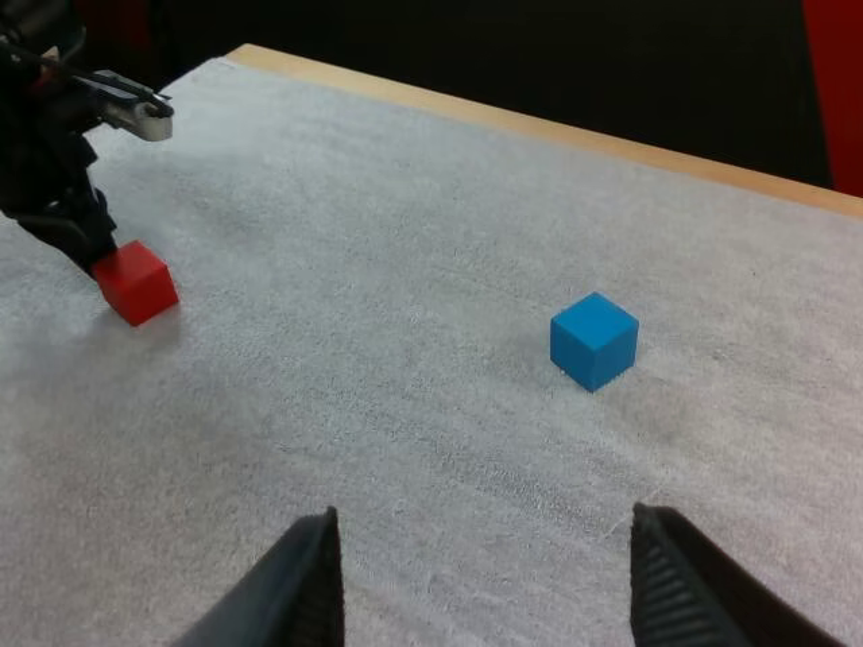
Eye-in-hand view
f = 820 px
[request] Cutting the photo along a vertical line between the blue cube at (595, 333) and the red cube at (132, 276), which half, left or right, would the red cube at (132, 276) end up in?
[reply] left
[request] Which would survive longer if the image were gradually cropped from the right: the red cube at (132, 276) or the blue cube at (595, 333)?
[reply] the red cube
